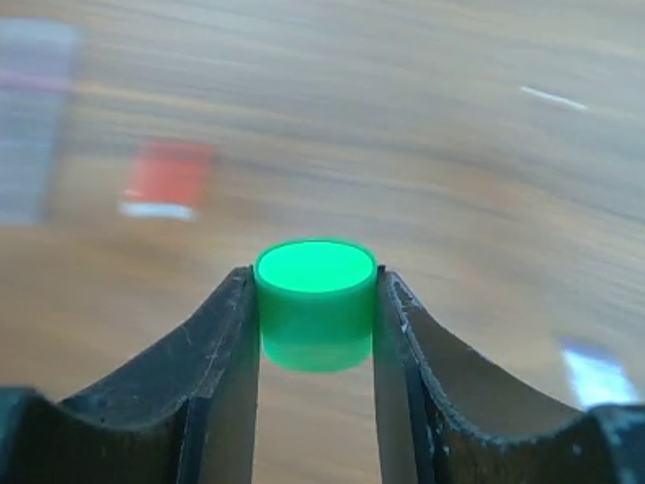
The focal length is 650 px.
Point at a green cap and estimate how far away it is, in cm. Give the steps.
Pixel: (315, 285)
Edges: (315, 239), (315, 370)
Size in pixels = 370 − 239 = 131 px
Actual size ≈ 2.8 cm
Distance from the camera = focal length × actual size / size in pixels = 650 × 2.8 / 131 = 13.9 cm
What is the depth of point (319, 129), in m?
0.318
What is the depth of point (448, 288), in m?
0.313
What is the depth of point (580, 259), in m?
0.296
